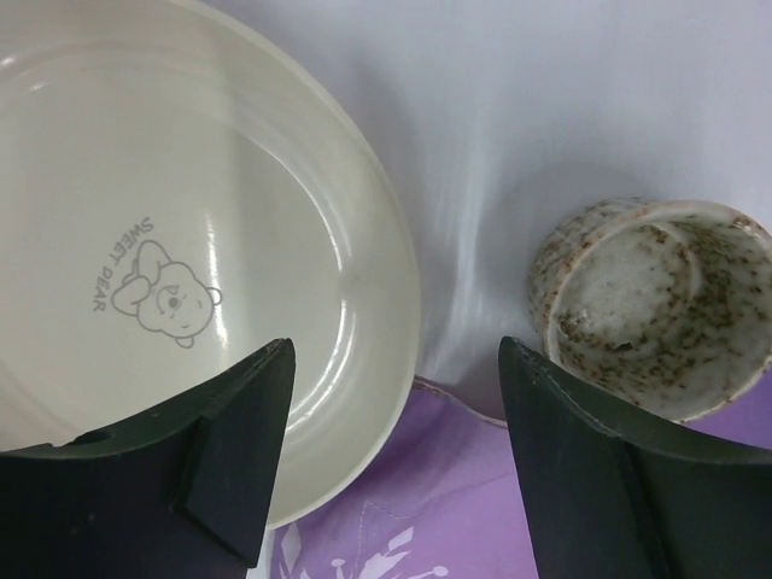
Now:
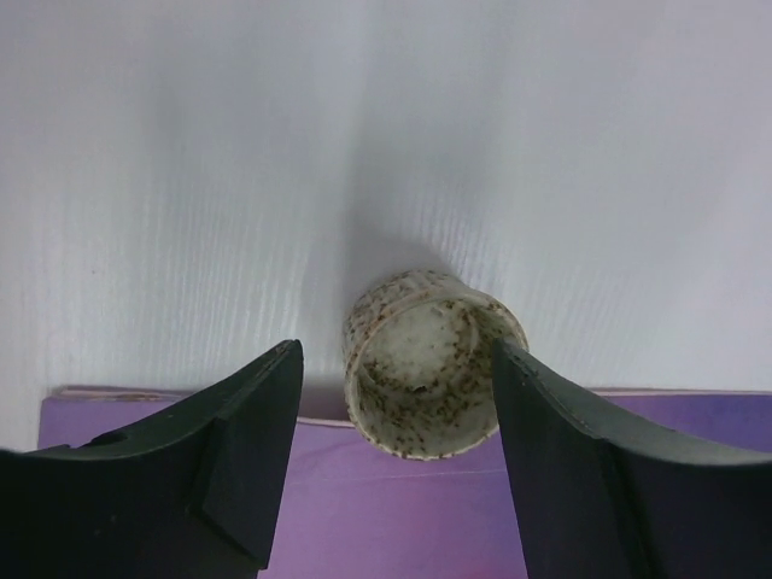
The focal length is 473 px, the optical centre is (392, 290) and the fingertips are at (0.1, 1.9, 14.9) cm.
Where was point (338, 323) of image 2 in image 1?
[520, 270]
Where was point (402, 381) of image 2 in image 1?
[601, 337]
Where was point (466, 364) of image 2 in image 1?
[683, 315]
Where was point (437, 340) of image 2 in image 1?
[645, 285]
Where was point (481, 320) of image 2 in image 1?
[708, 253]
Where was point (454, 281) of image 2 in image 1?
[673, 200]
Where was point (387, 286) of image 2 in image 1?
[583, 217]
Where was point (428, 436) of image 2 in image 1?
[645, 398]
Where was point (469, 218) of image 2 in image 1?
[683, 132]
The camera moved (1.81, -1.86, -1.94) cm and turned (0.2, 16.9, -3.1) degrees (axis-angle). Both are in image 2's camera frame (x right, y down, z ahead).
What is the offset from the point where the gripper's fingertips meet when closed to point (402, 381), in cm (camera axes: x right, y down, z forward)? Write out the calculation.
Match in image 1: (601, 337)
Lens distortion: small
Corrected for the turn = (601, 337) rotated by (-0.2, -16.9, 3.1) degrees = (447, 342)
Shift in x = 447 - 402 = 45 px
Pixels from centre = 447 - 392 = 55 px
Depth = (focal length * move right - pixels from centre * move ahead) / shift = (473 * 1.81 - 55 * (-1.94)) / 45 = (856.13 - (-106.7)) / 45 = 962.83 / 45 = 21.4 cm
Right of the camera = (x - centre x) * depth / focal length = (402 - 392) * 21.4 / 473 = 0.5 cm
Down from the camera = (y - centre y) * depth / focal length = (381 - 290) * 21.4 / 473 = 4.1 cm
Offset = (right, down, depth) - fingertips = (0.5, 4.1, 21.4) - (0.1, 1.9, 14.9) = (0.4, 2.2, 6.5) cm
Between the fingers? no
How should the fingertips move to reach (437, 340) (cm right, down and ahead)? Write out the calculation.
Match in image 1: (645, 285)
Lens distortion: small
Corrected for the turn = (645, 285) rotated by (-0.2, -16.9, 3.1) degrees = (486, 296)
Shift in x = 486 - 437 = 49 px
Pixels from centre = 486 - 392 = 94 px
Depth = (focal length * move right - pixels from centre * move ahead) / shift = (473 * 1.81 - 94 * (-1.94)) / 49 = (856.13 - (-182.36)) / 49 = 1038.49 / 49 = 21.2 cm
Right of the camera = (x - centre x) * depth / focal length = (437 - 392) * 21.2 / 473 = 2.0 cm
Down from the camera = (y - centre y) * depth / focal length = (340 - 290) * 21.2 / 473 = 2.2 cm
Offset = (right, down, depth) - fingertips = (2.0, 2.2, 21.2) - (0.1, 1.9, 14.9) = (1.9, 0.3, 6.3) cm
Between the fingers? no
